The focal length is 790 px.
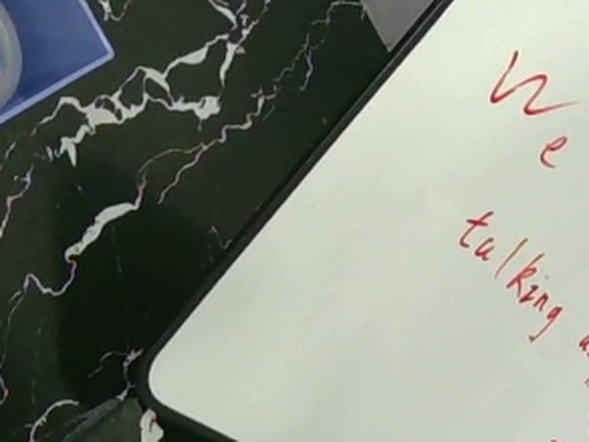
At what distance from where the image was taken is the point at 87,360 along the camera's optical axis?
1.241 ft

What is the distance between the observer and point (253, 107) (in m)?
0.491

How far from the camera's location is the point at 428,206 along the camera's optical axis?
388 mm

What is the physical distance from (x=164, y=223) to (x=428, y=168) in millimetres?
143

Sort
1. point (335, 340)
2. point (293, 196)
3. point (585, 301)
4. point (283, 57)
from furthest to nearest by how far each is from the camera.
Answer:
point (283, 57), point (585, 301), point (335, 340), point (293, 196)

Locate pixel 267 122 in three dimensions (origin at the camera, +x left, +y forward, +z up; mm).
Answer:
(16, 497, 59)

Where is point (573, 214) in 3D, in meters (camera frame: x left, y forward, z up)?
(-0.155, 0.429, 0.004)

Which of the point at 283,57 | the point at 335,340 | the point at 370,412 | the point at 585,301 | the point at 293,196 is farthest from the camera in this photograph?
the point at 283,57

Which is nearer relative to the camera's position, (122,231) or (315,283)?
(315,283)

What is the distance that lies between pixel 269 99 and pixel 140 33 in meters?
0.093

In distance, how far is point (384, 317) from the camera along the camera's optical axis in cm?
40.4

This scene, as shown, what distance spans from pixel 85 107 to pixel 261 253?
0.121 meters

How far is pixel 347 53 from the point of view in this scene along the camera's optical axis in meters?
0.571

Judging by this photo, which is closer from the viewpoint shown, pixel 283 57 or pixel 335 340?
pixel 335 340

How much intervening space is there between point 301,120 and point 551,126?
17.6cm

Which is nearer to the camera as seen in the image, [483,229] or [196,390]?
[196,390]

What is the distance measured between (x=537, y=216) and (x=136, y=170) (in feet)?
0.698

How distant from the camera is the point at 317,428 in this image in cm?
41.5

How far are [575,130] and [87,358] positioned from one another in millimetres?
269

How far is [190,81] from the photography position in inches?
18.14

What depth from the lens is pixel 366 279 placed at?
390 millimetres

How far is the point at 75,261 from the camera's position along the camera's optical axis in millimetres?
386

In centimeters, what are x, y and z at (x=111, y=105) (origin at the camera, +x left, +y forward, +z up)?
(9.1, 41.9, 5.7)
